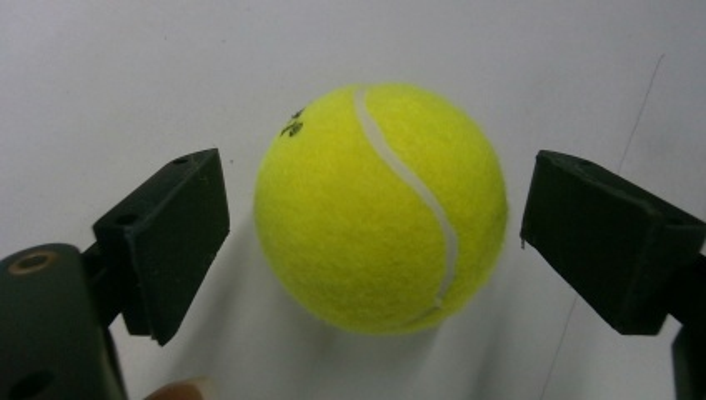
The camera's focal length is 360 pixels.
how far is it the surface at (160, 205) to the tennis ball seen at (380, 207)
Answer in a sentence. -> Going straight from the surface at (160, 205) to the tennis ball seen at (380, 207) covers 43 mm.
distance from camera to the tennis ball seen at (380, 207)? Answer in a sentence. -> The camera is separated from the tennis ball seen at (380, 207) by 68 mm.
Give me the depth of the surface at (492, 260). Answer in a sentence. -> The image puts the surface at (492, 260) at a depth of 83 mm.
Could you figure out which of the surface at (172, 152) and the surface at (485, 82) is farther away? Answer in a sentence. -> Of the surface at (172, 152) and the surface at (485, 82), the more distant from the viewpoint is the surface at (485, 82).
